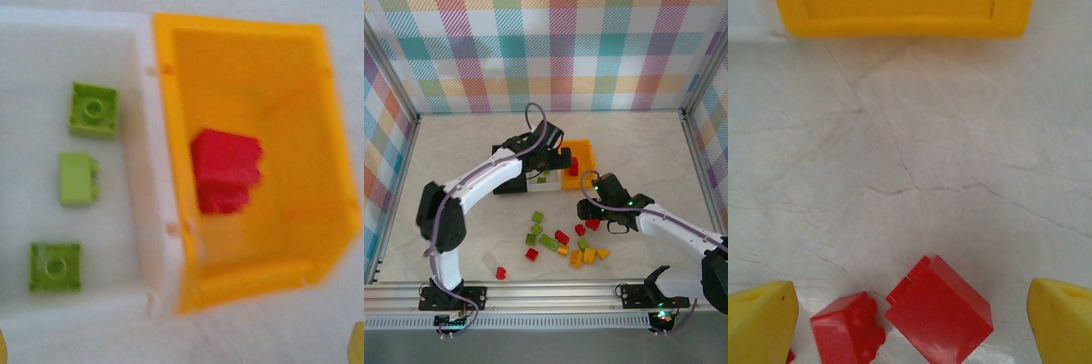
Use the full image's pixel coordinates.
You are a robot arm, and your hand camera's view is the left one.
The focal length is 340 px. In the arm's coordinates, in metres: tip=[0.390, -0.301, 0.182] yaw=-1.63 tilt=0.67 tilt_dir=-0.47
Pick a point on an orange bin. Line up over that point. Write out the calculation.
Orange bin: pixel (340, 166)
Where the gripper would land: (115, 298)
Offset right in the image: about 0.136 m
Offset up in the image: about 0.080 m
Image right, in the arm's axes = (cos(yaw), sin(yaw)) = (cos(-1.63), sin(-1.63)) = (-0.059, -0.998)
Image up, in the arm's axes = (-sin(yaw), cos(yaw)) = (0.998, -0.059)
Move = offset right * image right + offset up * image up = 0.136 * (-0.059, -0.998) + 0.080 * (0.998, -0.059) = (0.072, -0.140) m
New position = tip + move = (0.390, -0.301) + (0.072, -0.140) = (0.462, -0.441) m
Distance to move = sqrt(0.072^2 + (-0.140)^2) = 0.157 m
Lined up already (within 0.02 m)? 0.157 >= 0.02, so no
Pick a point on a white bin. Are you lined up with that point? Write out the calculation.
White bin: pixel (158, 210)
Where the gripper would land: (115, 298)
Offset right in the image: about 0.017 m
Offset up in the image: about 0.048 m
Image right, in the arm's axes = (cos(yaw), sin(yaw)) = (cos(-1.63), sin(-1.63)) = (-0.059, -0.998)
Image up, in the arm's axes = (-sin(yaw), cos(yaw)) = (0.998, -0.059)
Move = offset right * image right + offset up * image up = 0.017 * (-0.059, -0.998) + 0.048 * (0.998, -0.059) = (0.047, -0.020) m
New position = tip + move = (0.390, -0.301) + (0.047, -0.020) = (0.437, -0.321) m
Distance to move = sqrt(0.047^2 + (-0.020)^2) = 0.051 m
Lined up (within 0.02 m)? 0.051 >= 0.02, so no
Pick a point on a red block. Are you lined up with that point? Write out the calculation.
Red block: pixel (226, 171)
Where the gripper would land: (115, 298)
Offset right in the image: about 0.063 m
Offset up in the image: about 0.076 m
Image right, in the arm's axes = (cos(yaw), sin(yaw)) = (cos(-1.63), sin(-1.63)) = (-0.059, -0.998)
Image up, in the arm's axes = (-sin(yaw), cos(yaw)) = (0.998, -0.059)
Move = offset right * image right + offset up * image up = 0.063 * (-0.059, -0.998) + 0.076 * (0.998, -0.059) = (0.072, -0.067) m
New position = tip + move = (0.390, -0.301) + (0.072, -0.067) = (0.462, -0.368) m
Distance to move = sqrt(0.072^2 + (-0.067)^2) = 0.098 m
Lined up (within 0.02 m)? 0.098 >= 0.02, so no
